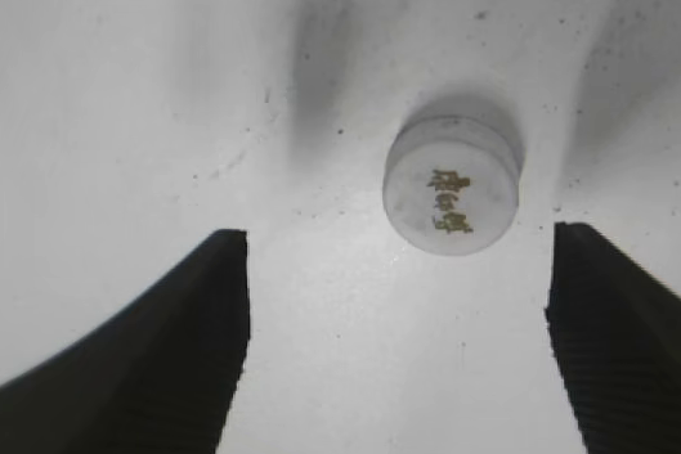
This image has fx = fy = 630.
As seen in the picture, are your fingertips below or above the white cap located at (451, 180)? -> below
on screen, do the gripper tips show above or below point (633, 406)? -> above
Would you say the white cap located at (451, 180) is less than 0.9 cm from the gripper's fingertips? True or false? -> false
